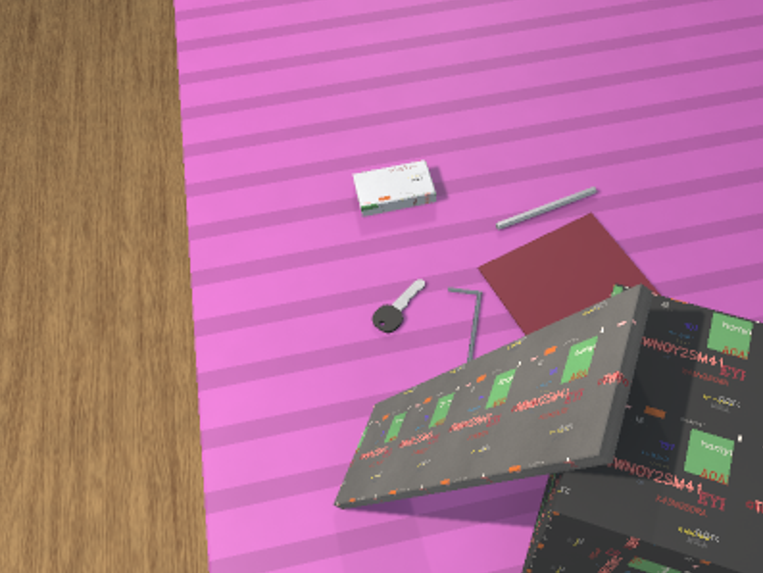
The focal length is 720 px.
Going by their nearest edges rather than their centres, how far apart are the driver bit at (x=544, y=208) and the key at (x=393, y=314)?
68 mm
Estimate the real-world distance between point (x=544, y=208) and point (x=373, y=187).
124 mm
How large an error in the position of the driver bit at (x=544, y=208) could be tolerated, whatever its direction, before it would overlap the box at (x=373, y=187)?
48 mm
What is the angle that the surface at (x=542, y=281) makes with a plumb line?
90°
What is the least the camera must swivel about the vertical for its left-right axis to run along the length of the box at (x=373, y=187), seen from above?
11°
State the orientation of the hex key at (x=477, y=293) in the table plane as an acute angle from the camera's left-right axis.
79°
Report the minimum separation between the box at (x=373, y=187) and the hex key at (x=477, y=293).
74 mm
